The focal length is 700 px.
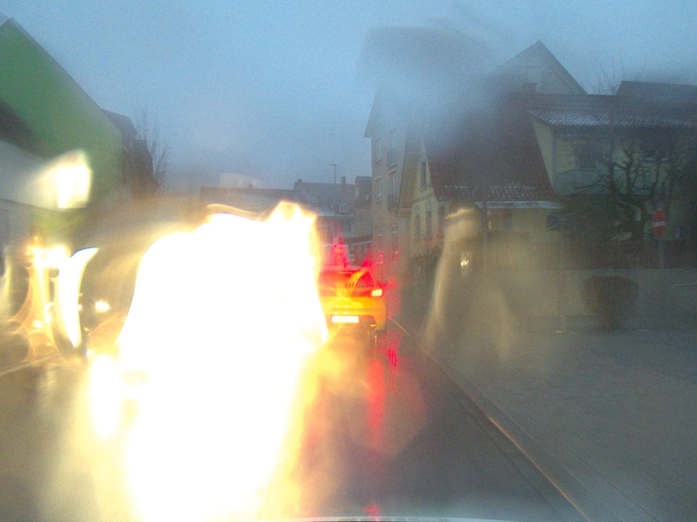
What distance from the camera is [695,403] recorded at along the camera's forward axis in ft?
23.0

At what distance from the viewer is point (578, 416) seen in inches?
267

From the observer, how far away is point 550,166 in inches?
1212

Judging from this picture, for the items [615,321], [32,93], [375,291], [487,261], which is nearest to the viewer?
[375,291]

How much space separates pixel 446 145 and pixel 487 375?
23141 millimetres

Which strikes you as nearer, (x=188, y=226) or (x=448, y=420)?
(x=448, y=420)

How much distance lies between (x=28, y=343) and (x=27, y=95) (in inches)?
1156

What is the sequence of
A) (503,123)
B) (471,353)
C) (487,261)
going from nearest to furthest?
1. (471,353)
2. (487,261)
3. (503,123)

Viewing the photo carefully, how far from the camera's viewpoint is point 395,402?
7.73 metres

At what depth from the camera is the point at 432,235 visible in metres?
33.7

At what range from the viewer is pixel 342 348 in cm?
1289

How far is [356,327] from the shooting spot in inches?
512

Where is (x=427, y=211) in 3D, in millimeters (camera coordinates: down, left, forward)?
(-2289, -3820, 33983)

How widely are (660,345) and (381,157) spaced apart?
3856 centimetres

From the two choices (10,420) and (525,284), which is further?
(525,284)

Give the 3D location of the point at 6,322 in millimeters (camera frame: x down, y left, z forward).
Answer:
(986, 5789, 11984)

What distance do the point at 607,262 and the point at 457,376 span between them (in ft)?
35.6

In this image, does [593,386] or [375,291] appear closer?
[593,386]

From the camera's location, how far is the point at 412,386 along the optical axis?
8.83 metres

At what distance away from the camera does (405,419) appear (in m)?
7.02

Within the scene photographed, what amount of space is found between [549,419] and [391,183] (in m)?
40.9

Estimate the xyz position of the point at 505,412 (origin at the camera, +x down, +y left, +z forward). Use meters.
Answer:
(1.47, -1.61, 7.16)

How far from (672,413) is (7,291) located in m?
10.4
